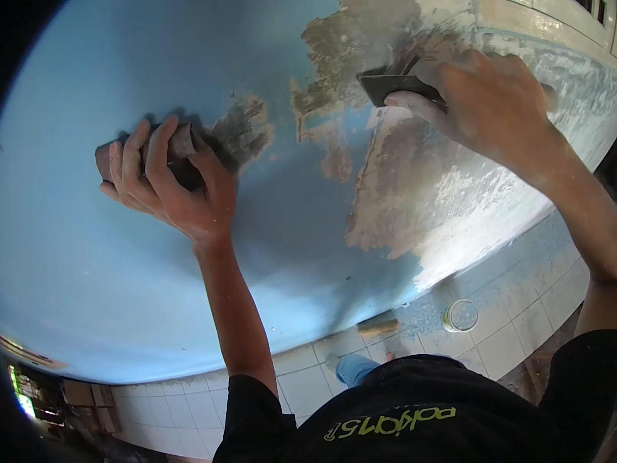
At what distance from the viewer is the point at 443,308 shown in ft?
3.845

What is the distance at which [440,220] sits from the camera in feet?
1.582

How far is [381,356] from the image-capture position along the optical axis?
1.189m

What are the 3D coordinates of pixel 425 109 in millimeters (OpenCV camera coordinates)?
(92, -102, 159)

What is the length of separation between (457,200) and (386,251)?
0.198 metres

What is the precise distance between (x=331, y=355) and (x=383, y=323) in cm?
36.2

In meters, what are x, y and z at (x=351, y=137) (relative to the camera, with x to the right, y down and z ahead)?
(0.043, -0.099, 0.233)

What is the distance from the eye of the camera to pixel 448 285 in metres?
1.249

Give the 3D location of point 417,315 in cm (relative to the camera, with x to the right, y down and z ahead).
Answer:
(62.4, 49.6, 122.1)

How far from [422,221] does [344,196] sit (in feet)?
0.780

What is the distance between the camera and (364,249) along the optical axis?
1.564ft

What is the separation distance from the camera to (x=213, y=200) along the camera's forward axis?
19.5cm

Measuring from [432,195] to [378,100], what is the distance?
25.3cm

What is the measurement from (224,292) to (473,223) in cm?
67.7

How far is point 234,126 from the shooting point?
184mm

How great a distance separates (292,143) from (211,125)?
0.265 feet

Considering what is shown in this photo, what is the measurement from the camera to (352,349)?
4.038 feet

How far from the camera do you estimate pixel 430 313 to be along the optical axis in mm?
1188
